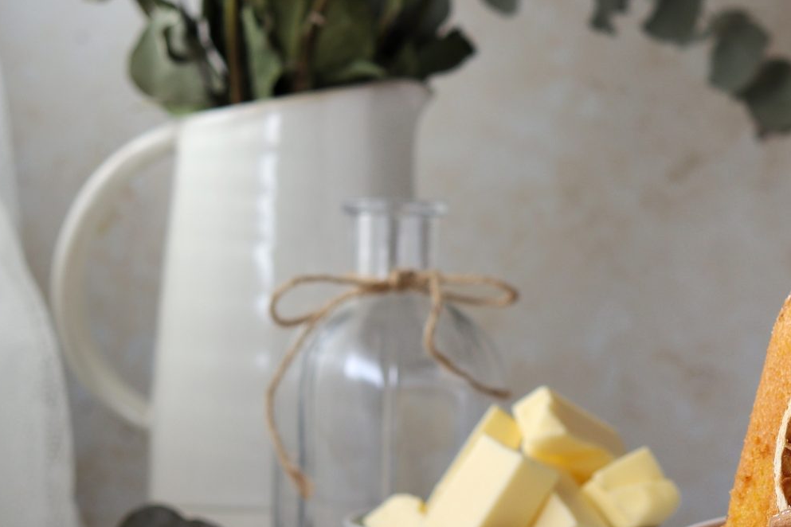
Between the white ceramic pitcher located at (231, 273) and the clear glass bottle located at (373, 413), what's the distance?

3.9 inches

